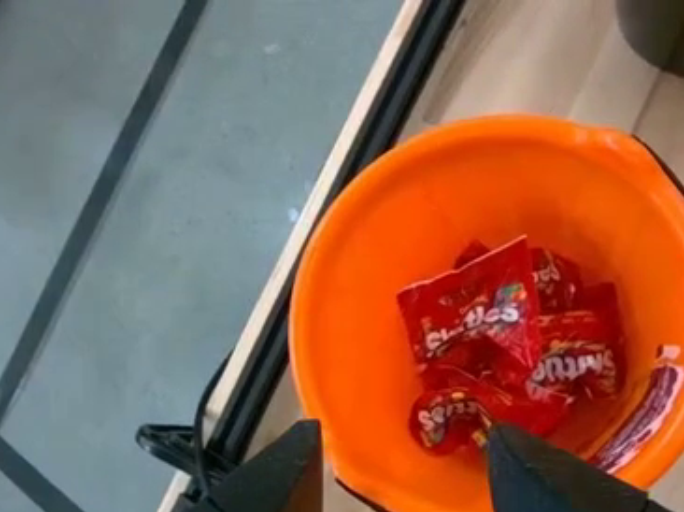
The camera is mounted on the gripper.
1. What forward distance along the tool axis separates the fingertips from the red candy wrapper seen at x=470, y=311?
0.186m
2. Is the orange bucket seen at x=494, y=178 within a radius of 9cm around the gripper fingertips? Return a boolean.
False
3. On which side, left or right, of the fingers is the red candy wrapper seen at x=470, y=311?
Right
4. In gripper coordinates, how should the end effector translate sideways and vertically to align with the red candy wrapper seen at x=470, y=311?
0.046m right, 0.031m down
